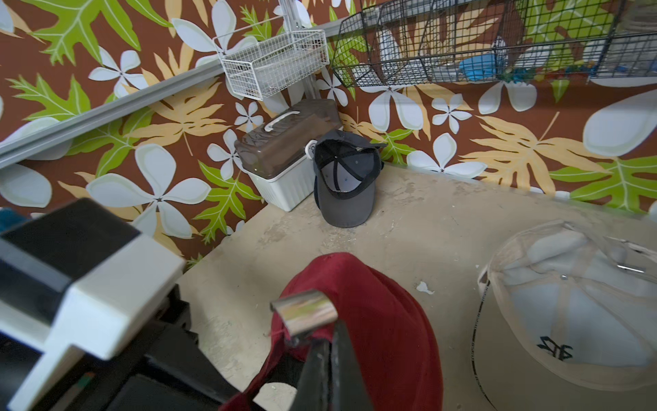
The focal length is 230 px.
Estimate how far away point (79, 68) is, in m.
0.46
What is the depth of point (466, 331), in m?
0.37
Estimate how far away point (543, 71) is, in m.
0.33
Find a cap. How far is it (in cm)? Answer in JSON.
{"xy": [347, 159], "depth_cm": 70.8}
